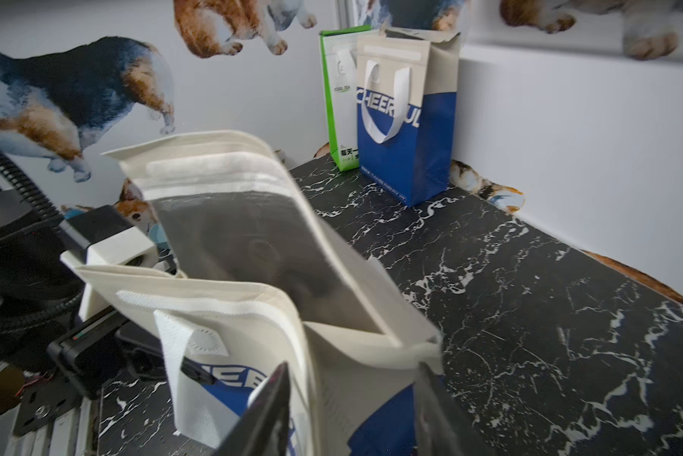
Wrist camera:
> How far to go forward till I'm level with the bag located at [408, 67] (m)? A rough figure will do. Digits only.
0.41
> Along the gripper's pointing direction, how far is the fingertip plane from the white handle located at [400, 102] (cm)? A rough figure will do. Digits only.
41
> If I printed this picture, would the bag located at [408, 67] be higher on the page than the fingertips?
Yes
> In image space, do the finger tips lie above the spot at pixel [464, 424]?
Yes
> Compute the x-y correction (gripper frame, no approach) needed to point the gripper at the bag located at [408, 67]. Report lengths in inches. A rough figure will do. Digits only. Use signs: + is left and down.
(-3, -5)
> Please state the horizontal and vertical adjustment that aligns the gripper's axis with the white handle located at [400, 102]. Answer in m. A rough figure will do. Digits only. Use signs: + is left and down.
(-0.08, -0.08)
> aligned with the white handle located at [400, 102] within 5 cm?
No
